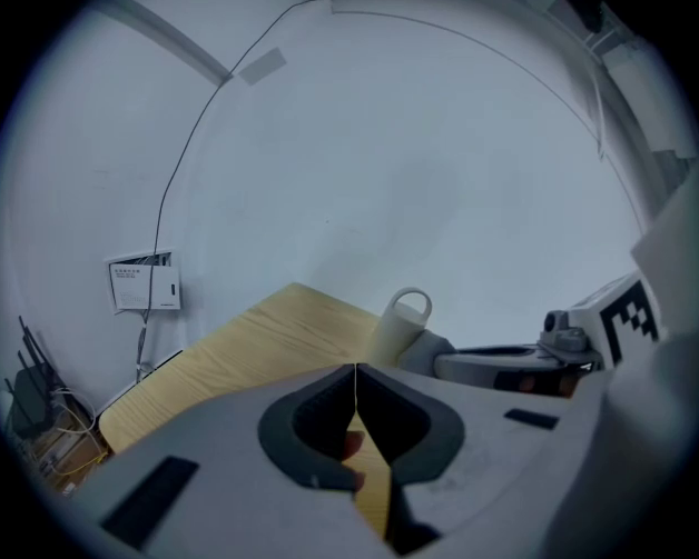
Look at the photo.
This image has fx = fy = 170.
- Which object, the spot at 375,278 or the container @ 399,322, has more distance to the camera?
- The more distant is the spot at 375,278.
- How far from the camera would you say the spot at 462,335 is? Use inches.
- It's roughly 21.9 in from the lens.
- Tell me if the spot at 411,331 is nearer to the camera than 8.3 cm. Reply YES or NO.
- NO
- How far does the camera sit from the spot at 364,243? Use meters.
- Somewhere near 0.531 m.
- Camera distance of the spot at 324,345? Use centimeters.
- The depth is 35.1 cm.
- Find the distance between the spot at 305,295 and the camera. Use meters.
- The depth is 0.537 m.
